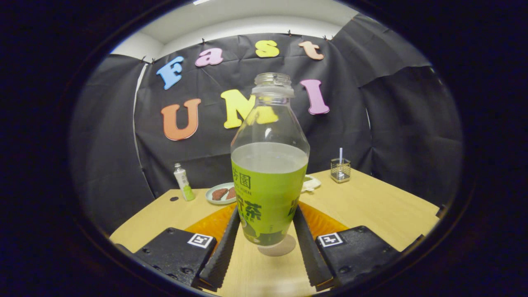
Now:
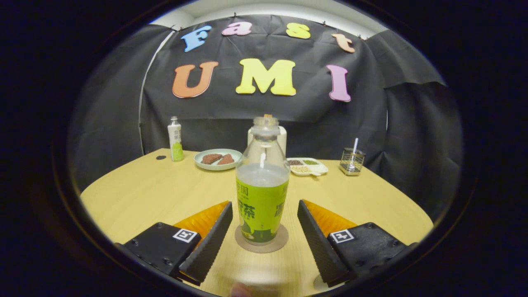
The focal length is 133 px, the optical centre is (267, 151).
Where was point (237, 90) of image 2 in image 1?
[225, 125]
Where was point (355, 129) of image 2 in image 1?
[340, 135]
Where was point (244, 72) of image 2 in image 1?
[227, 106]
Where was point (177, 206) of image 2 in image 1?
hidden
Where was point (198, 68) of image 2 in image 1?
[183, 107]
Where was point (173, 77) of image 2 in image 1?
[162, 120]
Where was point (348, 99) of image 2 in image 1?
[327, 110]
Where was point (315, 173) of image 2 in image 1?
[309, 189]
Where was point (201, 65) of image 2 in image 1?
[185, 104]
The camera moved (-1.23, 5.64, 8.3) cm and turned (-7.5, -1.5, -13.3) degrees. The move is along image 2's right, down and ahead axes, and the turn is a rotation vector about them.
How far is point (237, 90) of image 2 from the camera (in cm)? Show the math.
Same point in image 1: (225, 125)
Lens distortion: too large to triangulate
Depth by eye ~ 61.7 cm
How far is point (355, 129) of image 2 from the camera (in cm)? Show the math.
Same point in image 1: (340, 135)
Lens distortion: too large to triangulate
Depth by eye ~ 68.9 cm
